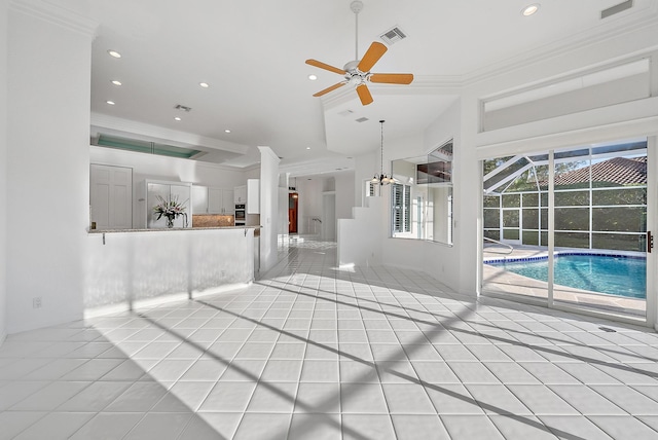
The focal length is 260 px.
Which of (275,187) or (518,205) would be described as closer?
(518,205)

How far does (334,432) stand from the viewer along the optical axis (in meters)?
1.49

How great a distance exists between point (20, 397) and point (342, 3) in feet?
13.9

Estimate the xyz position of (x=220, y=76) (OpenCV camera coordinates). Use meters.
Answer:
(-1.78, -2.35, 4.32)

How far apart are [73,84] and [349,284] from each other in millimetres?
4708

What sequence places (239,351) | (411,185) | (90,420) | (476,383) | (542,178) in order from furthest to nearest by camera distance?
(411,185)
(542,178)
(239,351)
(476,383)
(90,420)

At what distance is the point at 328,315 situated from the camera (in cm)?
333

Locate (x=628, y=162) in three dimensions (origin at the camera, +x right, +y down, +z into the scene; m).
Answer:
(3.68, -0.70, 3.24)

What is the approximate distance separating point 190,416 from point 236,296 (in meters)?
2.59

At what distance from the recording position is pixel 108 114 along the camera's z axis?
5949 mm

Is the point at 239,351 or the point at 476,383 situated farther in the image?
the point at 239,351

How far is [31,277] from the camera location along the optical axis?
9.26 ft

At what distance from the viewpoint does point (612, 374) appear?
2082 mm

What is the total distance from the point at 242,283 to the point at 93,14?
4.01 meters

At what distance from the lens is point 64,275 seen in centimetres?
300

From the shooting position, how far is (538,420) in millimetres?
1584

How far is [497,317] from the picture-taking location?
10.8 ft

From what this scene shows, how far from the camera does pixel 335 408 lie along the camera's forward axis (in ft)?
5.51

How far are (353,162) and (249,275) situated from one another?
6.75 m

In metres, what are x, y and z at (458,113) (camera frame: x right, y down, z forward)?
(2.14, -1.77, 4.39)

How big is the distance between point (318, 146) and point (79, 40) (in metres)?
5.91

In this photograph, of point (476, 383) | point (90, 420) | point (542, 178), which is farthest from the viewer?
point (542, 178)
